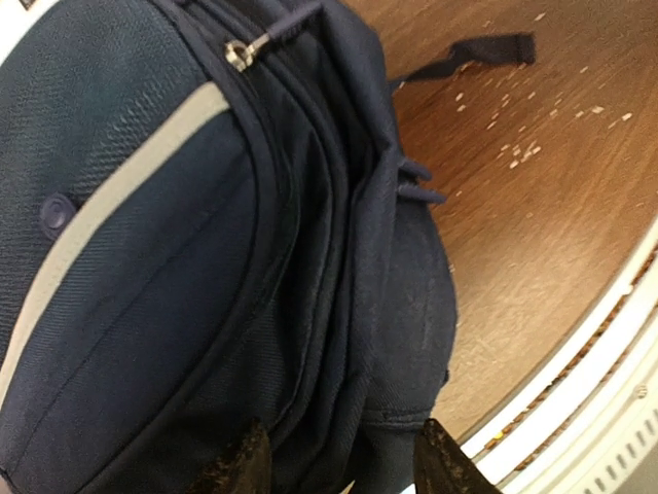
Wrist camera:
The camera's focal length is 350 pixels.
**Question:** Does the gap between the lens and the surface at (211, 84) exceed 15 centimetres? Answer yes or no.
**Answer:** No.

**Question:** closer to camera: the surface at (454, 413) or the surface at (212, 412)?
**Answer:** The surface at (212, 412).

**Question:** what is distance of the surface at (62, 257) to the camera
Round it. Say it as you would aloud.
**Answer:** Nine centimetres.

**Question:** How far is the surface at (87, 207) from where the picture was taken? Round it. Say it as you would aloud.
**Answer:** Nine centimetres.

